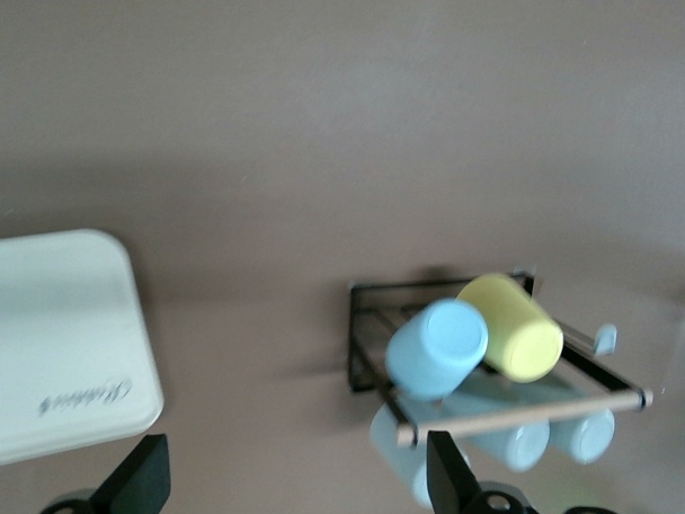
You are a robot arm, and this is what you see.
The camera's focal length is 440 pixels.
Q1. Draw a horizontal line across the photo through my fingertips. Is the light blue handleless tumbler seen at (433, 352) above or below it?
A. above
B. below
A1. A

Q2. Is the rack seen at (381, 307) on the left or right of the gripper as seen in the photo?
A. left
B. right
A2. B

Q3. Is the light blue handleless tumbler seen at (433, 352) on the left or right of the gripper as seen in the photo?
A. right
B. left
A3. A

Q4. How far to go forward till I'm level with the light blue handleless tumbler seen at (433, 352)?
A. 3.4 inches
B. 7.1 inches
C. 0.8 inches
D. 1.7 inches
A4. B

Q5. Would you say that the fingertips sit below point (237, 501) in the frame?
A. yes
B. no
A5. B

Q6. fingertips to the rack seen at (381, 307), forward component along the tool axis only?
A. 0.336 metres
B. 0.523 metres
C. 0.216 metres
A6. A

